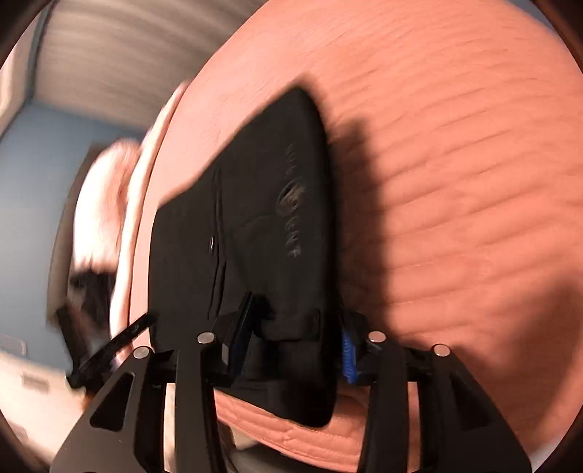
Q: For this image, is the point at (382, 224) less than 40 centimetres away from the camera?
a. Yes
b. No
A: a
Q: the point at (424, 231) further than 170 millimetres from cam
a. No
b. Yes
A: a
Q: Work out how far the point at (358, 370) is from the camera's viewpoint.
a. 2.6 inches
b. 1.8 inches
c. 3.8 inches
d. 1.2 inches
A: a
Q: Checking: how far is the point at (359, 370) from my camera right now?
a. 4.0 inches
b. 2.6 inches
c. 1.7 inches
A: b
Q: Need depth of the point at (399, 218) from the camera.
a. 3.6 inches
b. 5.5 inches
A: b
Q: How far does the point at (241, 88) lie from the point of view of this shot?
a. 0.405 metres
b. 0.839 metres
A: a
